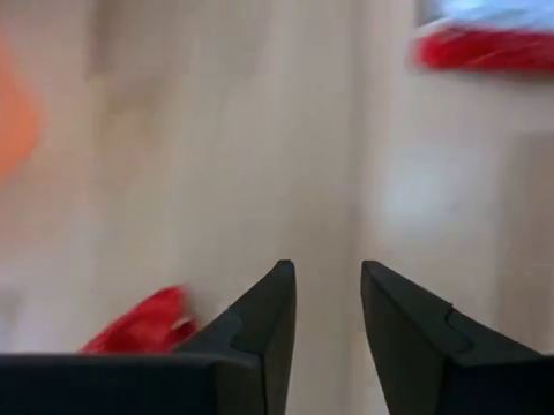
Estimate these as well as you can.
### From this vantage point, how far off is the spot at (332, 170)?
Maybe 5.9in.

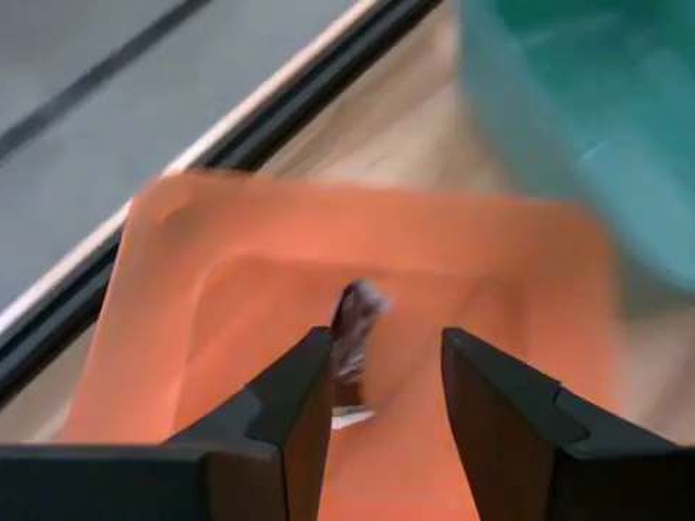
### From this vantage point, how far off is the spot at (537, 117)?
Maybe 7.2in.

